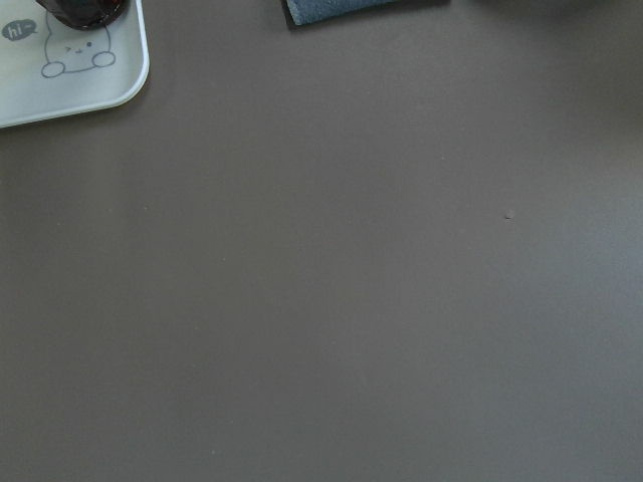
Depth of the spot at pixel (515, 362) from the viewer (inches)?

13 inches

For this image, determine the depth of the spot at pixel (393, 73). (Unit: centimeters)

34 centimeters

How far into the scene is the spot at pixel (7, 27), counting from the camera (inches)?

14 inches

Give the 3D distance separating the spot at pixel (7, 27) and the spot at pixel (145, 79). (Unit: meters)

0.12 meters

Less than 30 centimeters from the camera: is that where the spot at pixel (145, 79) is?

No

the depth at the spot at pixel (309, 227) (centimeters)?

34 centimeters

